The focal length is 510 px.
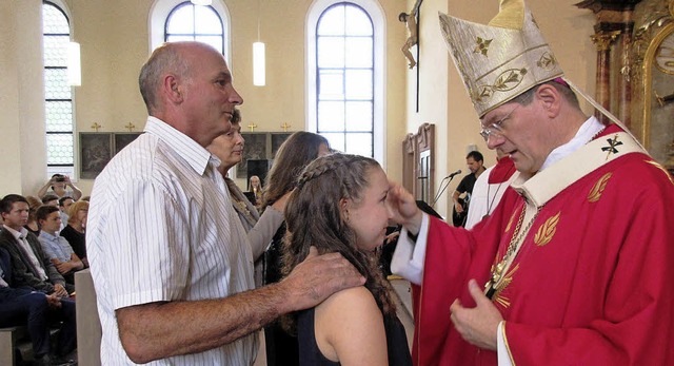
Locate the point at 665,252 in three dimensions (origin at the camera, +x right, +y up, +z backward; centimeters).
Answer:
(83, -18, -128)

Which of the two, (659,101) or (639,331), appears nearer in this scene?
(639,331)

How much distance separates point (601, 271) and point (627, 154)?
38cm

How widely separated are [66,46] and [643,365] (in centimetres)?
1339

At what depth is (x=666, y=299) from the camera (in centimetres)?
125

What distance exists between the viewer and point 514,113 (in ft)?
5.41

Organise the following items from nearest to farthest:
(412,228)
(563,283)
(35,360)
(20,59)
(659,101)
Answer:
(563,283) → (412,228) → (35,360) → (659,101) → (20,59)

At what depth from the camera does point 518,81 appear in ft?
5.55

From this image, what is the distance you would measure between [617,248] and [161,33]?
1242 centimetres

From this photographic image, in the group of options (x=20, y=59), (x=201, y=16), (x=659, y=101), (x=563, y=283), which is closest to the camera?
(x=563, y=283)

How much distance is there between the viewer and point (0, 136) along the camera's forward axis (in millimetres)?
9438

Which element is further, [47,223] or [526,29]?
[47,223]

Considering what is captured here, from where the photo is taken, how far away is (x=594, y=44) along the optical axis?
6.76 metres

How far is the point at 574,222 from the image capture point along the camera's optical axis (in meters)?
1.50

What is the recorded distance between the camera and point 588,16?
7027 millimetres

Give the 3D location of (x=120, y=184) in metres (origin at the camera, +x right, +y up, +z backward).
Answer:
(-0.51, 0.00, -1.19)

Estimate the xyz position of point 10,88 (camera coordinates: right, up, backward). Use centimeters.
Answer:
(-608, 176, -940)

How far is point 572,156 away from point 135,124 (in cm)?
1168

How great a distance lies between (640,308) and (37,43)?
39.0 feet

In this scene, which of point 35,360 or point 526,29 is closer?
point 526,29

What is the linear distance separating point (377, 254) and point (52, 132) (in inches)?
484

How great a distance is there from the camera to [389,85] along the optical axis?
12000mm

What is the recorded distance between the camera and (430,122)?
8914mm
